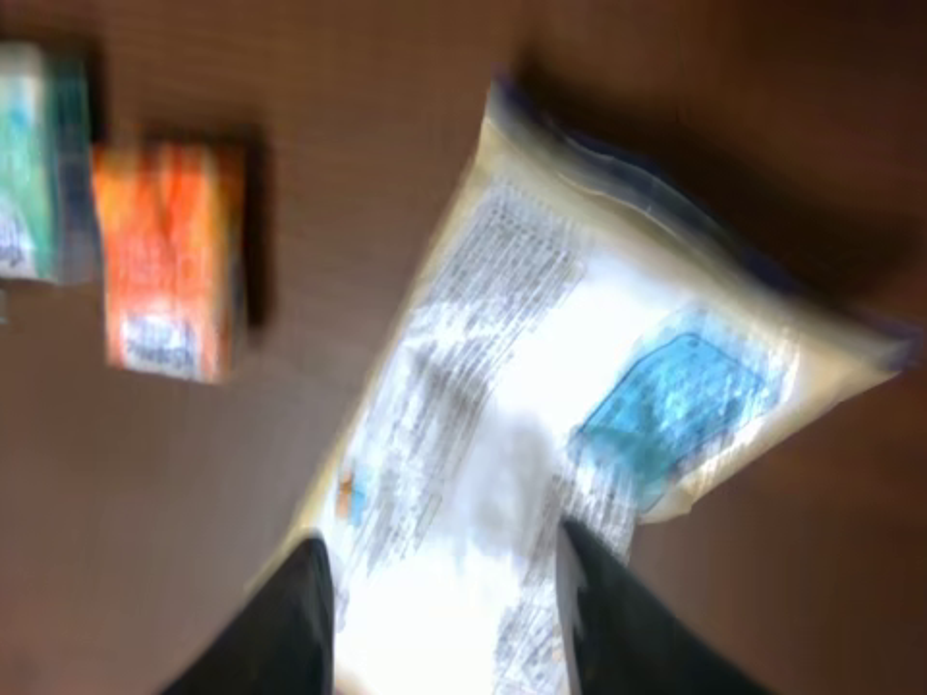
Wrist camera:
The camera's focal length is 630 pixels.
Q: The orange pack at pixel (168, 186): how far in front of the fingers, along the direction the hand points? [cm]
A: It's 14.2 centimetres.
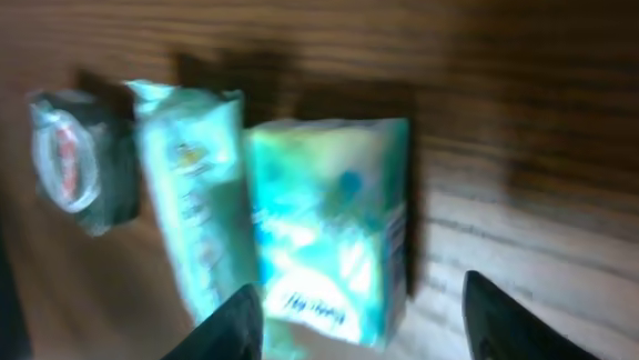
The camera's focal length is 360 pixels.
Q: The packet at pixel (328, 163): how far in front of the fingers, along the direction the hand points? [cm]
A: It's 2.8 centimetres.
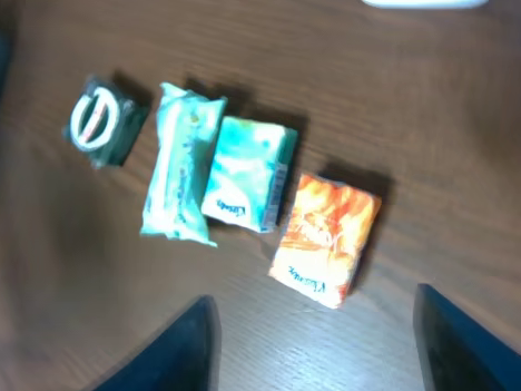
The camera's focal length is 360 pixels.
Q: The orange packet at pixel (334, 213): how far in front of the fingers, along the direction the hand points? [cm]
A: It's 12.3 centimetres.
